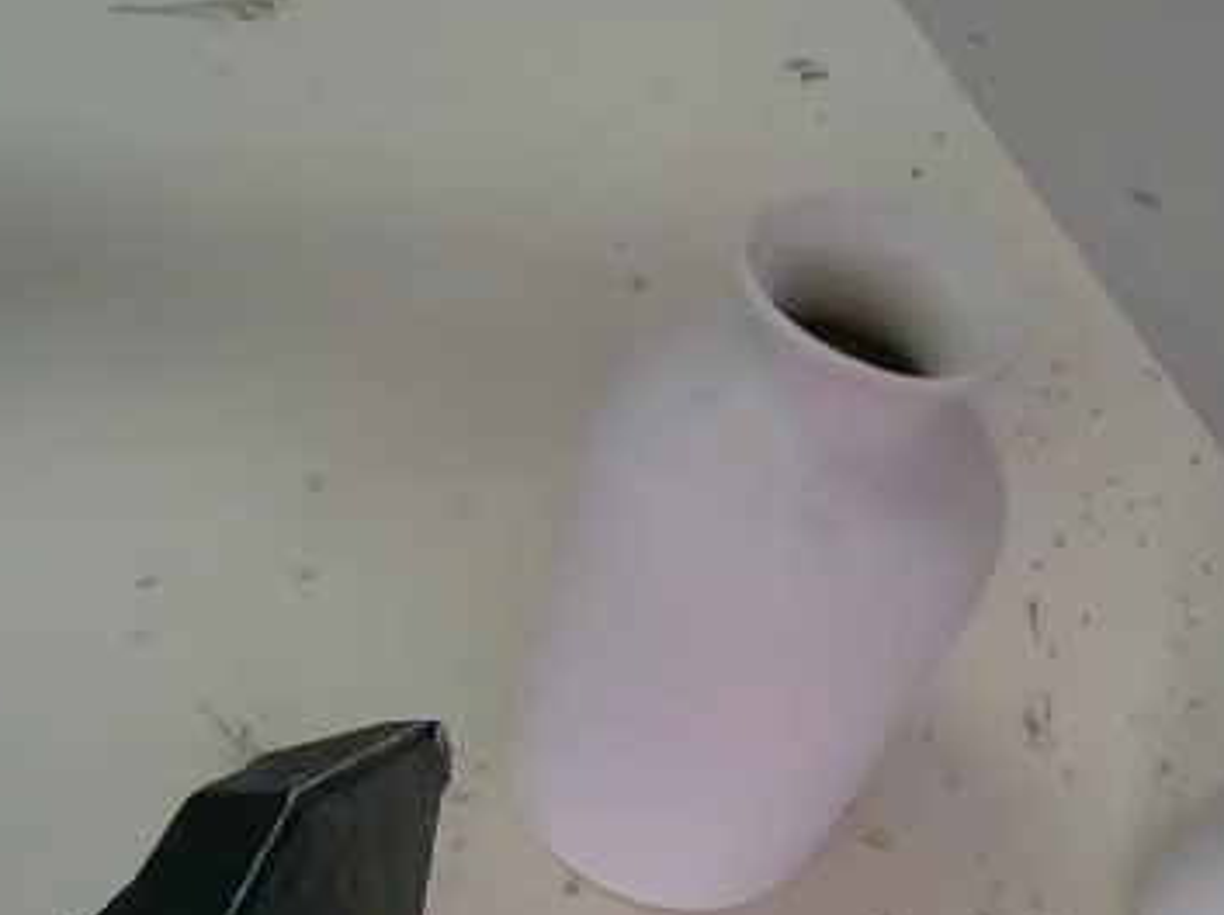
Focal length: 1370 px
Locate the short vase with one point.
(757, 563)
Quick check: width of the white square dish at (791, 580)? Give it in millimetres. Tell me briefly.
No white square dish in view, so I can't say.
